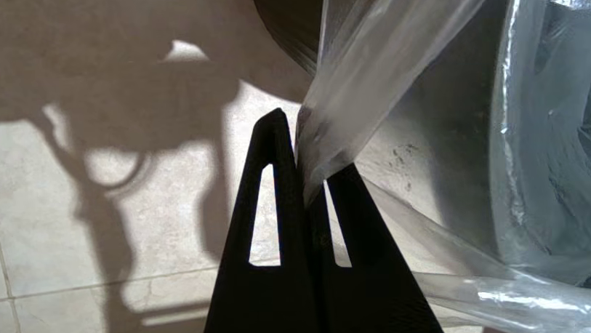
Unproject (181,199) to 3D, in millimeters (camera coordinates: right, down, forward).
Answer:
(-101, 28, 400)

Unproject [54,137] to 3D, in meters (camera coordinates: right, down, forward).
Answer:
(-0.184, -0.022, 0.338)

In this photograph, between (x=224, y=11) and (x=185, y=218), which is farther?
(x=185, y=218)

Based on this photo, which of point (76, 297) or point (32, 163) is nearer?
point (32, 163)

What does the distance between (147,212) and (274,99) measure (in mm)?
144

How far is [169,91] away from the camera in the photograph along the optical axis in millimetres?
358

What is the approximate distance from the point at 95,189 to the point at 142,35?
13.0cm

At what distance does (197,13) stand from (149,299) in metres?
0.262

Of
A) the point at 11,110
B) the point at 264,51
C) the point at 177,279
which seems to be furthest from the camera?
the point at 177,279

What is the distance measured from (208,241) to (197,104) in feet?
0.431

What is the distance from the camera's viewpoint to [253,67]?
37.6 cm

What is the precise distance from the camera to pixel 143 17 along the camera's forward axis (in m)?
0.329

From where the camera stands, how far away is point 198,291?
1.469 ft

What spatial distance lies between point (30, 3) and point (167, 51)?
0.323 feet

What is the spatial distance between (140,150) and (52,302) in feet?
0.526

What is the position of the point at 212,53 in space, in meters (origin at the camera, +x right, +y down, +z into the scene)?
(-0.067, -0.088, 0.359)

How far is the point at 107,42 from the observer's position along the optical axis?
32.6 centimetres

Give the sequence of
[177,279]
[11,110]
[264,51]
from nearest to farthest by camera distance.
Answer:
[11,110], [264,51], [177,279]

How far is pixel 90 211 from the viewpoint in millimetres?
373

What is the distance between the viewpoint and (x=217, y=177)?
15.89 inches

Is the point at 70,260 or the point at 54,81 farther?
the point at 70,260

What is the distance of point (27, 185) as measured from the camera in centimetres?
34.5

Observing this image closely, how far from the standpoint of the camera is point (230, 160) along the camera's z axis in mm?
402
